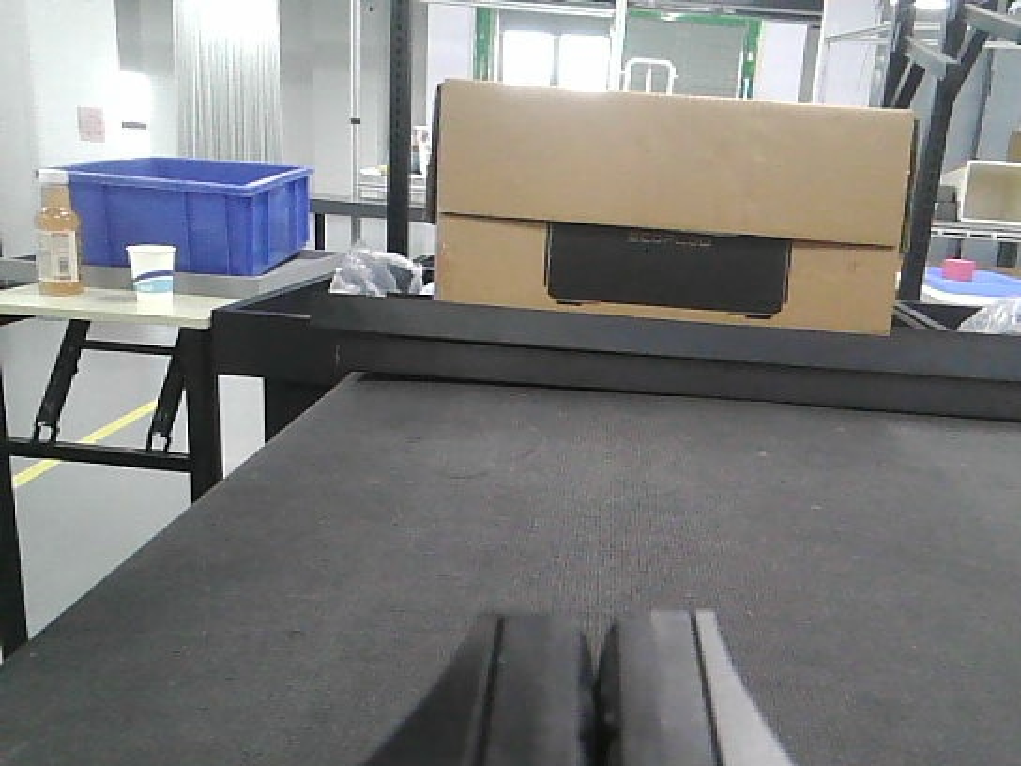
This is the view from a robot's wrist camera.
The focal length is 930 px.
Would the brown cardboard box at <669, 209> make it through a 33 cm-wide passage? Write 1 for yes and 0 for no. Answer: 1
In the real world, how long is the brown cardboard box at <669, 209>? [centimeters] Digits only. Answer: 45.8
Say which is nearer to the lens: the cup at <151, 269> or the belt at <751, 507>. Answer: belt
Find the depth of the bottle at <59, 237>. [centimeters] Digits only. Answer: 124.8
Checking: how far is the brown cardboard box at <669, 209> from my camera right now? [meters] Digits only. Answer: 0.890
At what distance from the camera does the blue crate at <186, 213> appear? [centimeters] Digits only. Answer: 131.9
